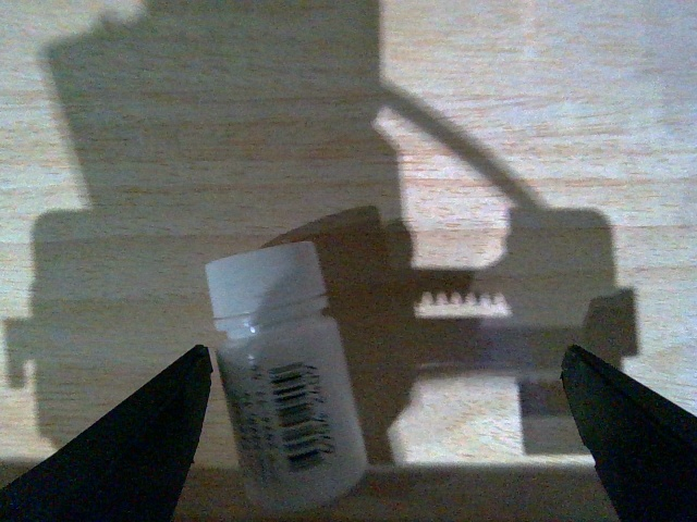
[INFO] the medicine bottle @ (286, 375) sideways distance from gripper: Left by 2 cm.
